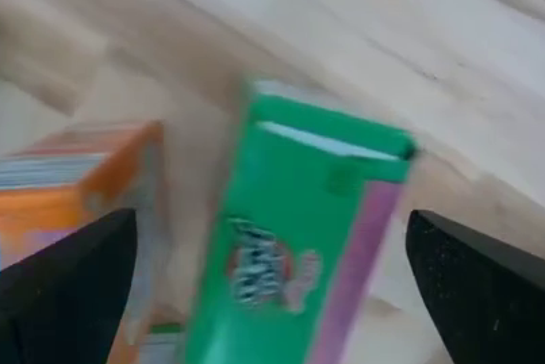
Aligning with the orange box at (34, 213). Lateral correction? Vertical correction?
In its own frame, the gripper should go toward the orange box at (34, 213) by 2.3 inches left and 0.2 inches up.
How far back from the lens is the green cereal box at (303, 245)?
The green cereal box at (303, 245) sits 4.2 inches from the camera.
